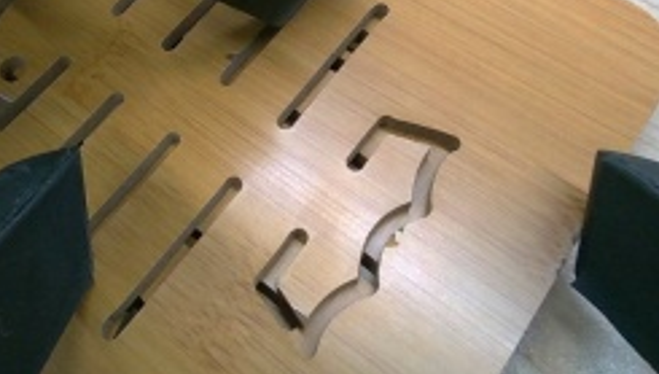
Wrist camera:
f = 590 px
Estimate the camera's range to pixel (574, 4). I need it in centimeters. 12.0 cm.
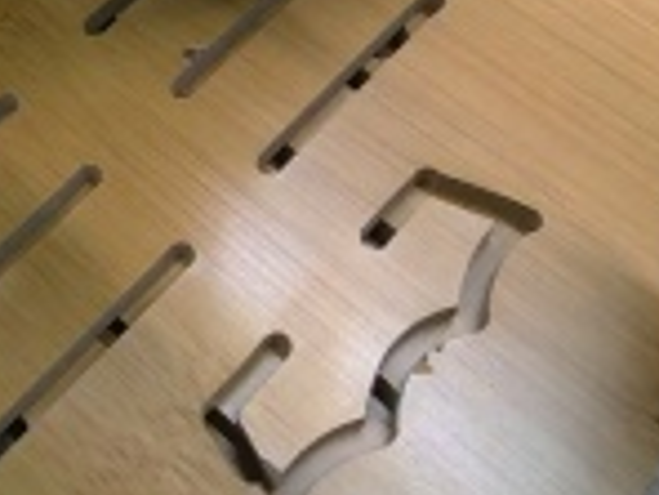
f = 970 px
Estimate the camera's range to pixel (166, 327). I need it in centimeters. 11.0 cm.
